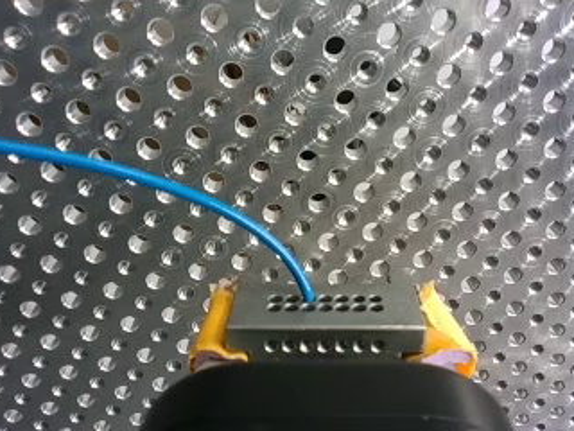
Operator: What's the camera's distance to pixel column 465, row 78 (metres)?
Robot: 0.206 metres.
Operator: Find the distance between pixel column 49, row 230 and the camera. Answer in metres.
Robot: 0.235 metres.
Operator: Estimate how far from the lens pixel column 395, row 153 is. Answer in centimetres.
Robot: 22.0 centimetres.
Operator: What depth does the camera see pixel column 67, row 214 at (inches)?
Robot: 9.2 inches.
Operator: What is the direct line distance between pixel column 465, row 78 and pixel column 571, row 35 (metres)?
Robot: 0.041 metres.
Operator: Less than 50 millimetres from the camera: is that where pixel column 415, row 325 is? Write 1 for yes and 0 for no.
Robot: 0
